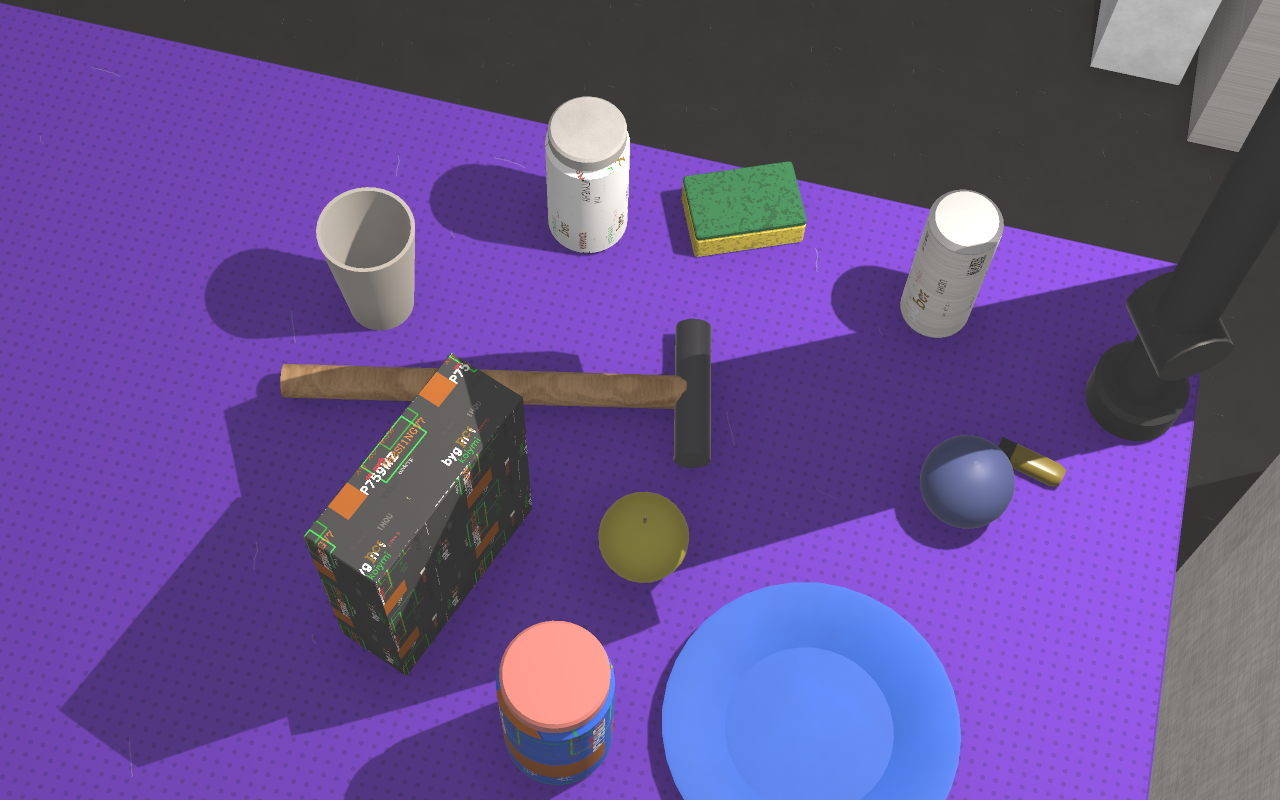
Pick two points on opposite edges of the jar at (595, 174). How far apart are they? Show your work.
Physical size ≈ 6.0 cm
Endpoints: (546, 174), (628, 174)
Size in the image = 628 - 546 = 82 px
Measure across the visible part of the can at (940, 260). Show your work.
Physical size ≈ 5.2 cm
Endpoints: (916, 252), (985, 275)
Size in the image = sqrt((985 - 916)^2 + (275 - 252)^2) = 73 px
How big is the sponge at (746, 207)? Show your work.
Physical size ≈ 9.0 cm
Endpoints: (686, 217), (801, 200)
Size in the image = sqrt((801 - 686)^2 + (217 - 200)^2) = 116 px
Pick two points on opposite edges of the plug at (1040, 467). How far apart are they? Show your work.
Physical size ≈ 4.9 cm
Endpoints: (1001, 449), (1062, 478)
Size in the image = sqrt((1062 - 1001)^2 + (478 - 449)^2) = 68 px
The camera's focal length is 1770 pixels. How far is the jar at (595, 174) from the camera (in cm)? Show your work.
Distance from the camera = focal length * physical size / size in the image = 1770 * 6.0 / 82 = 129.5 cm
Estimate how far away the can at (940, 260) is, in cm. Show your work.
Distance from the camera = focal length * physical size / size in the image = 1770 * 5.2 / 73 = 126.1 cm
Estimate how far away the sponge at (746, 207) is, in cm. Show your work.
Distance from the camera = focal length * physical size / size in the image = 1770 * 9.0 / 116 = 137.3 cm
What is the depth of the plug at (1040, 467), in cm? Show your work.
Distance from the camera = focal length * physical size / size in the image = 1770 * 4.9 / 68 = 127.5 cm
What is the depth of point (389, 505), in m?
1.076
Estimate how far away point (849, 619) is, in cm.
123.8
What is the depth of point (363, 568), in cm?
105.8
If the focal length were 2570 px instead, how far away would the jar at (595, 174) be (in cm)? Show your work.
Distance from the camera = focal length * physical size / size in the image = 2570 * 6.0 / 82 = 188.0 cm
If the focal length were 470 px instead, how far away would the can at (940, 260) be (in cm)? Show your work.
Distance from the camera = focal length * physical size / size in the image = 470 * 5.2 / 73 = 33.5 cm
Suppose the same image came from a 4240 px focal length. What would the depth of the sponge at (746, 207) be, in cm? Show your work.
Distance from the camera = focal length * physical size / size in the image = 4240 * 9.0 / 116 = 329.0 cm
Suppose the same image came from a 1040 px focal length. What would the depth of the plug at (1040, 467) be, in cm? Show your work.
Distance from the camera = focal length * physical size / size in the image = 1040 * 4.9 / 68 = 74.9 cm
